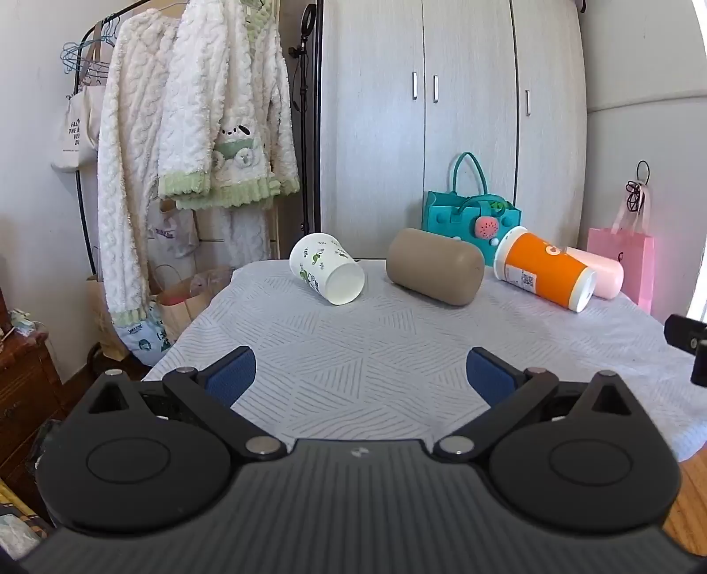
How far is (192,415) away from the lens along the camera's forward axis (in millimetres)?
68

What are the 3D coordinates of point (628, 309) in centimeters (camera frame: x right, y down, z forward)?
(40.0, 5.4, 36.5)

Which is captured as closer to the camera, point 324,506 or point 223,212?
point 324,506

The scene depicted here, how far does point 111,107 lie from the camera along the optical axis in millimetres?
593

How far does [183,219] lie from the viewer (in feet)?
3.786

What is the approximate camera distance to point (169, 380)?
7.8 centimetres

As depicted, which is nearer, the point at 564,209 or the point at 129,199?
the point at 129,199

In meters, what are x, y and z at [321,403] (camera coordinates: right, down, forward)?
(-0.026, 0.094, 0.224)

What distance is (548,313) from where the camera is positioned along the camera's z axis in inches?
14.28

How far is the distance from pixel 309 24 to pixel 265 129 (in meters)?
0.503

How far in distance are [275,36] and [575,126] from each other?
3.794 feet

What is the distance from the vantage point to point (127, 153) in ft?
2.276

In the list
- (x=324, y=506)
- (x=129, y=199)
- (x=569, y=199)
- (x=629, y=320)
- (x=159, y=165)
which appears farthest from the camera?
(x=569, y=199)

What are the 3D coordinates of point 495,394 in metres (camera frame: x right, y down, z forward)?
(0.050, 0.045, 0.108)

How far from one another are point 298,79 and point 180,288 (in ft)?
3.204

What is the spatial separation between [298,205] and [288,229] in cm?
12.6

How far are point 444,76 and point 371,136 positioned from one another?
1.121 ft

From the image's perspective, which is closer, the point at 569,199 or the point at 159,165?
the point at 159,165

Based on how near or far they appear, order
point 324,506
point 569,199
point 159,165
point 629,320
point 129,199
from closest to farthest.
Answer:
1. point 324,506
2. point 629,320
3. point 159,165
4. point 129,199
5. point 569,199

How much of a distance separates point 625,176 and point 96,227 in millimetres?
2050

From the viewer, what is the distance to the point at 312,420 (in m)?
0.206

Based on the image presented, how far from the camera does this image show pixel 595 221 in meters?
1.058

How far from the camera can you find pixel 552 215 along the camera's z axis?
44.50 inches
